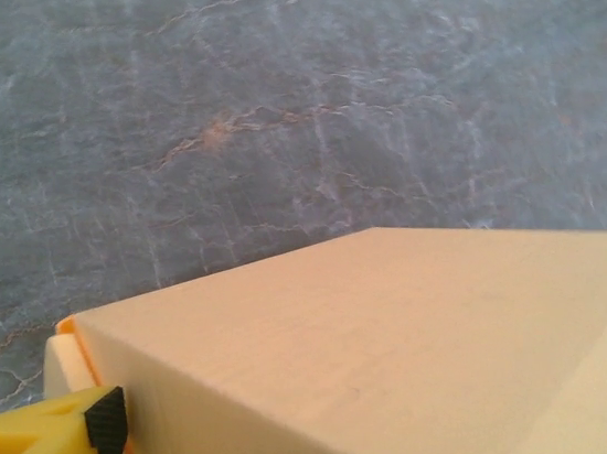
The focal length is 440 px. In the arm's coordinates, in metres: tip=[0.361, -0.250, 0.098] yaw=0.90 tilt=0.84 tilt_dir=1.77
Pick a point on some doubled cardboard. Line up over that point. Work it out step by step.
Doubled cardboard: pixel (379, 368)
Going straight down, the gripper lands at: (138, 369)
Error right in the image ≈ 0.007 m
Error up in the image ≈ 0.011 m
Image right, in the arm's axes = (cos(yaw), sin(yaw)) = (cos(0.90), sin(0.90)) = (0.622, 0.783)
Image up, in the arm's axes = (-sin(yaw), cos(yaw)) = (-0.783, 0.622)
Move = error right × image right + error up × image up = 0.007 × (0.622, 0.783) + 0.011 × (-0.783, 0.622) = (-0.004, 0.012) m
Goal = tip + move = (0.361, -0.250) + (-0.004, 0.012) = (0.357, -0.238) m
Length of the move = √((-0.004)² + 0.012²) = 0.013 m
Lined up before moving (within 0.02 m)? 0.013 < 0.02, so yes
